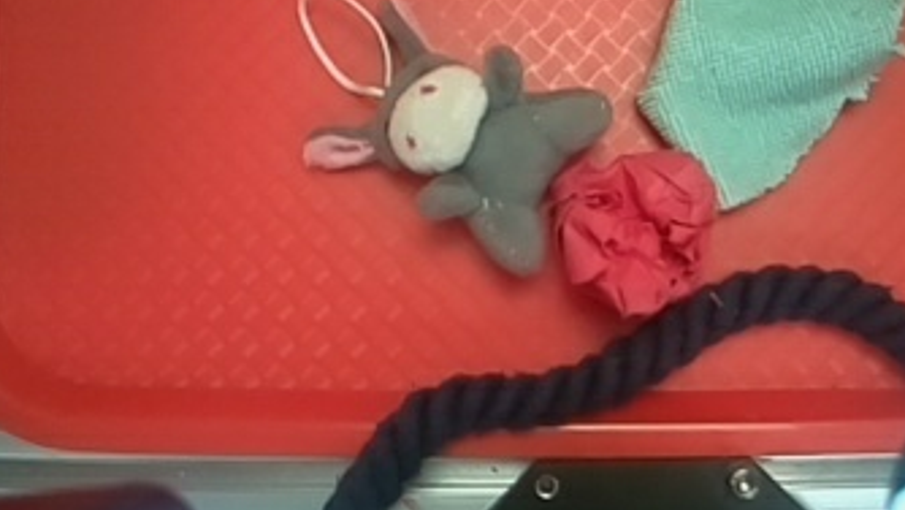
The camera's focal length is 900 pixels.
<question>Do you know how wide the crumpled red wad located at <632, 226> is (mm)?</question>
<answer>It's about 45 mm across.</answer>
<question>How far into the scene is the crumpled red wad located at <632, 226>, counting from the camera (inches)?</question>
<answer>About 9.9 in from the camera.</answer>
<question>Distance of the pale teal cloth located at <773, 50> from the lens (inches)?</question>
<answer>The pale teal cloth located at <773, 50> sits about 10.7 in away.</answer>
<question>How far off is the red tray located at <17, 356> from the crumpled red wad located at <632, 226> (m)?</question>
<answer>Roughly 0.202 m in a straight line.</answer>
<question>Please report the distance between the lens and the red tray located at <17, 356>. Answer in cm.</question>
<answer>I'd say 28.1 cm.</answer>
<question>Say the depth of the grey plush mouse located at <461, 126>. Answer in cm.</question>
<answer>That's 25.4 cm.</answer>
